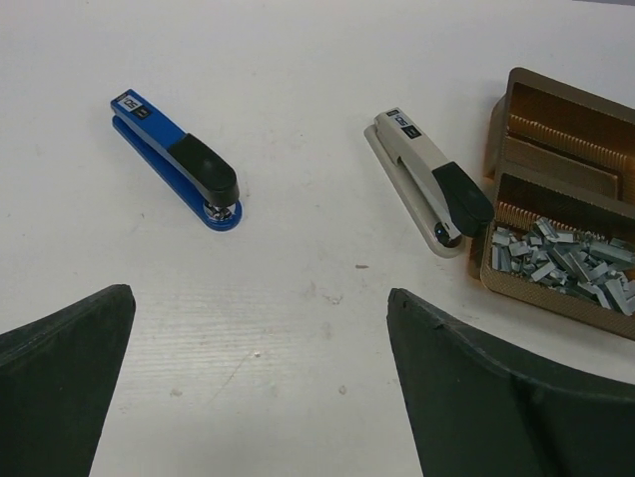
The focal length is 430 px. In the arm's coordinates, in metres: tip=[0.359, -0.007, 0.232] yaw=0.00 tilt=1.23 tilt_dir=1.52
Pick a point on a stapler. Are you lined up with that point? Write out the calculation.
Stapler: pixel (448, 205)
Spot straight below the gripper: (229, 354)
Error right in the image ≈ 0.183 m
Error up in the image ≈ 0.126 m
Image right, in the arm's axes = (cos(yaw), sin(yaw)) = (cos(0.00), sin(0.00)) = (1.000, 0.000)
Image up, in the arm's axes = (-sin(yaw), cos(yaw)) = (0.000, 1.000)
Move = error right × image right + error up × image up = 0.183 × (1.000, 0.000) + 0.126 × (0.000, 1.000) = (0.183, 0.126) m
New position = tip + move = (0.359, -0.007) + (0.183, 0.126) = (0.542, 0.119) m
Distance to move = √(0.183² + 0.126²) = 0.222 m
Lined up (within 0.02 m)? 0.222 ≥ 0.02, so no
